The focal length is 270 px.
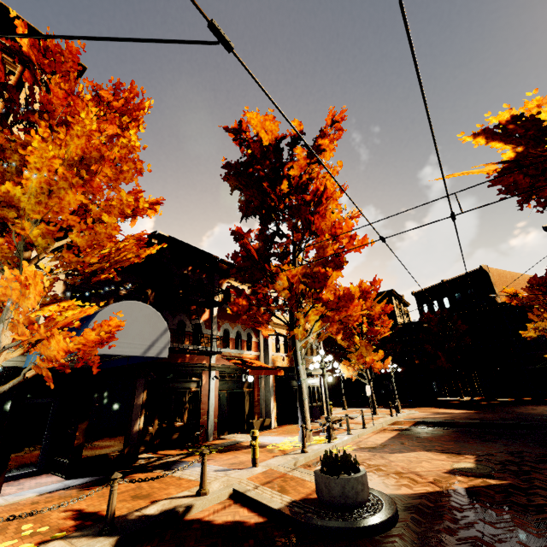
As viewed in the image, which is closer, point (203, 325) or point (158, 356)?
point (158, 356)

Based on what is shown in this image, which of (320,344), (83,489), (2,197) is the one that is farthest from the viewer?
(320,344)

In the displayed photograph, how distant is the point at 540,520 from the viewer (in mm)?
4637

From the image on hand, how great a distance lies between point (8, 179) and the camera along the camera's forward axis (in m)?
5.21

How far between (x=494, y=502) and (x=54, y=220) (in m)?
10.1

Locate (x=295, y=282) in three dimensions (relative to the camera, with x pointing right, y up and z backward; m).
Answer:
(0.80, -0.33, -10.09)

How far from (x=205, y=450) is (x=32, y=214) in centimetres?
605

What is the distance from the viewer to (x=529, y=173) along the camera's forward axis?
8.98 m

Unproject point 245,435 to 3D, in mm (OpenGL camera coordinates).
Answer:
(-1386, -8082, -13648)

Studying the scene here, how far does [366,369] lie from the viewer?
20.5m

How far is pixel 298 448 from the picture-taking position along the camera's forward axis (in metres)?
10.4

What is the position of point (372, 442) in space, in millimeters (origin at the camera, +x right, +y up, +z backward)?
(4114, -7035, -11398)

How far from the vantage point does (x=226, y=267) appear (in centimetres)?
1702

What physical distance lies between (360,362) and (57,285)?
1790 cm

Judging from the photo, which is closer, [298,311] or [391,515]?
[391,515]

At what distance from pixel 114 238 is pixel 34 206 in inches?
83.3

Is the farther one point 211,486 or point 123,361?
point 123,361

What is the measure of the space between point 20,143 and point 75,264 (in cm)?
240

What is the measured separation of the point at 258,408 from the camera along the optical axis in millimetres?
16047

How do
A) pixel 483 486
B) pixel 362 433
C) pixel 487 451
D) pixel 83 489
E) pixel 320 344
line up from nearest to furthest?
pixel 483 486 < pixel 83 489 < pixel 487 451 < pixel 362 433 < pixel 320 344

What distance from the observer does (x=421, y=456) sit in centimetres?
888

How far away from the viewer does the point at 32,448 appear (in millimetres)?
8445

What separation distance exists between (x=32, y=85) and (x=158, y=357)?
23.9ft
